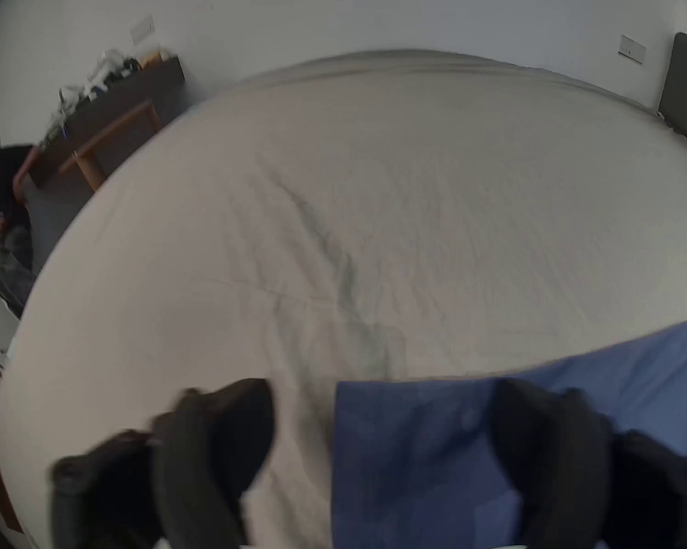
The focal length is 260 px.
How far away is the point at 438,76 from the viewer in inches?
18.85

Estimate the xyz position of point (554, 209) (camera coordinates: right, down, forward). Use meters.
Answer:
(0.186, -0.058, 0.176)

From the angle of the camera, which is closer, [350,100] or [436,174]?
[436,174]

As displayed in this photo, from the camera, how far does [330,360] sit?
0.139 metres

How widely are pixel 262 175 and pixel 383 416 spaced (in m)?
0.262

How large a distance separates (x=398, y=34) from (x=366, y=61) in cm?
22.7

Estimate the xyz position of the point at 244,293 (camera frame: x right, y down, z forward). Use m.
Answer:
(-0.071, 0.014, 0.178)

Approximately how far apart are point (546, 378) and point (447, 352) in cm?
6.3

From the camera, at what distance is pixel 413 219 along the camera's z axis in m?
0.193

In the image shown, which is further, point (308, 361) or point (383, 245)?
point (383, 245)

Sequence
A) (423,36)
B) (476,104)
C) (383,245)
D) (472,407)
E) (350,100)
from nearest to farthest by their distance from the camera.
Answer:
(472,407) → (383,245) → (476,104) → (350,100) → (423,36)

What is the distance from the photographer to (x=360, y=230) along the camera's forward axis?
19.5cm

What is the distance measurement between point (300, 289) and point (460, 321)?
0.102 meters

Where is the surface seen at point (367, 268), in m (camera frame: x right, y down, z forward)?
(0.016, -0.004, 0.172)

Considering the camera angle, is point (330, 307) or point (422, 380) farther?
point (330, 307)

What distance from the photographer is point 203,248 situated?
0.710 ft

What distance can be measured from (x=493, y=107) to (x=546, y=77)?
22.64 inches

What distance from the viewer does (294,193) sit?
0.787 ft

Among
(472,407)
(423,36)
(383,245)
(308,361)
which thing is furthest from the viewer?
(423,36)

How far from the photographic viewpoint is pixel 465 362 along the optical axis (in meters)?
0.124

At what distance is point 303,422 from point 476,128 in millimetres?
371

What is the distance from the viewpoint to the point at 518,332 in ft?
0.413

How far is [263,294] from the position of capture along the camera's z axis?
0.174 metres
